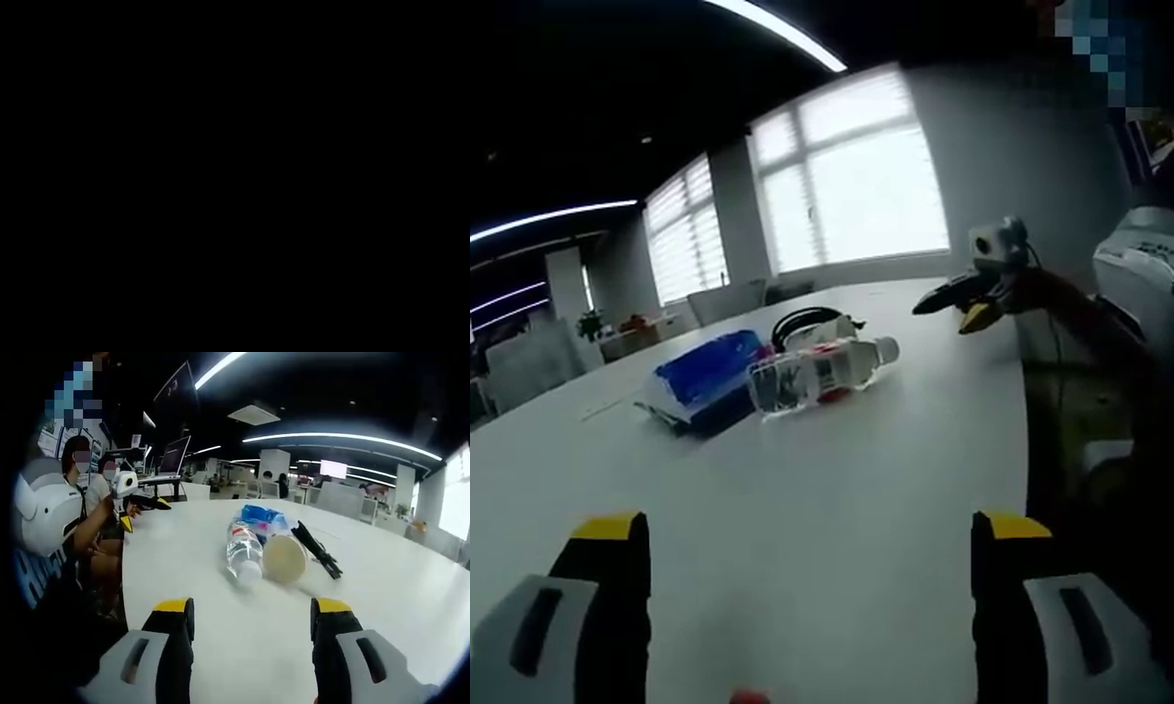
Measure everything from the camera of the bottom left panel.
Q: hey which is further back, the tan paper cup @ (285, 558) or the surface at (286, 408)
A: surface at (286, 408)
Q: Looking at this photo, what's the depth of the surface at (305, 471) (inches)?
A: 181.6
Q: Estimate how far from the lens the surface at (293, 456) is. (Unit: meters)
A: 4.936
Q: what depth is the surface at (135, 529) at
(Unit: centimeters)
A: 36.5
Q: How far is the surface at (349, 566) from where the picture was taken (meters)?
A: 0.292
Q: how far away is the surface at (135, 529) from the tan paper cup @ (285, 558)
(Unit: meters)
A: 0.415
